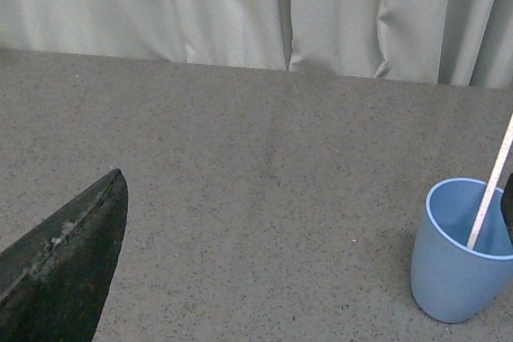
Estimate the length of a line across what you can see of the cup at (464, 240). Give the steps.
True size ≈ 11.3 cm
Endpoints: (464, 178), (464, 321)
Size in pixels = 321 - 178 = 143 px
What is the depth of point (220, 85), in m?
0.670
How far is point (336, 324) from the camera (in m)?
0.361
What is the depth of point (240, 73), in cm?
70.6
